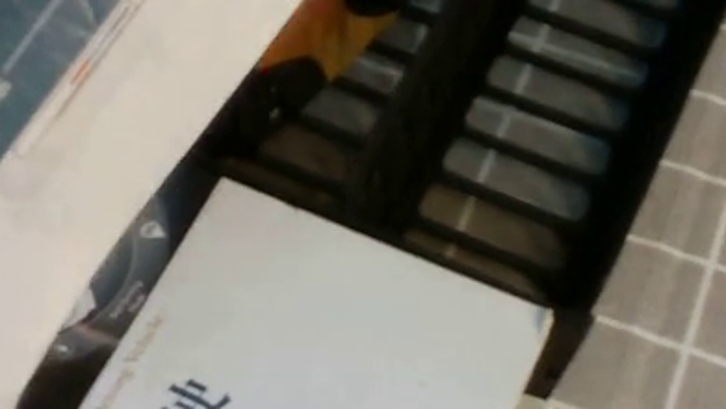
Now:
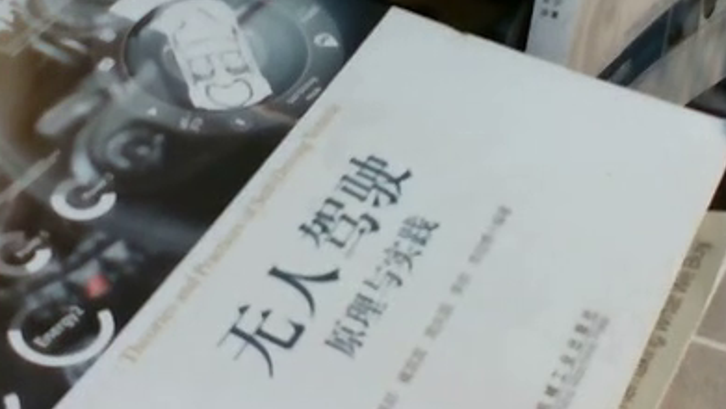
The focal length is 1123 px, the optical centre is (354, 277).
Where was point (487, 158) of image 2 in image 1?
[303, 371]
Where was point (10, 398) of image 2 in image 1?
out of view
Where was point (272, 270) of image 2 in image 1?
out of view
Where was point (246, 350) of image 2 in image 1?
out of view
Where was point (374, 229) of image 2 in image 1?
out of view
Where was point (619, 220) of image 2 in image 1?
out of view
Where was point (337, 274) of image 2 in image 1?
out of view
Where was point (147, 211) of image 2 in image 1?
out of view
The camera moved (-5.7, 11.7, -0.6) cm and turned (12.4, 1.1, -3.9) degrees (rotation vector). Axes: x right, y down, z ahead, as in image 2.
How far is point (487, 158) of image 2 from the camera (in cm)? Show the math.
In image 1: (303, 371)
Lens distortion: small
Corrected for the turn = (303, 371) rotated by (-12.4, -1.1, 3.9) degrees = (264, 620)
Disparity in y = 620 - 158 = 462 px
Pixels from centre = 620 - 277 = 343 px
Depth = (focal length × move down - pixels from centre × move ahead) / disparity = (1123 × 11.7 - 343 × (-0.6)) / 462 = (13139.1 - (-205.8)) / 462 = 13344.9 / 462 = 28.9 cm
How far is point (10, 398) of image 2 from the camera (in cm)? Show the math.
In image 1: out of view, so can't triangulate
Depth ≈ 23.3 cm
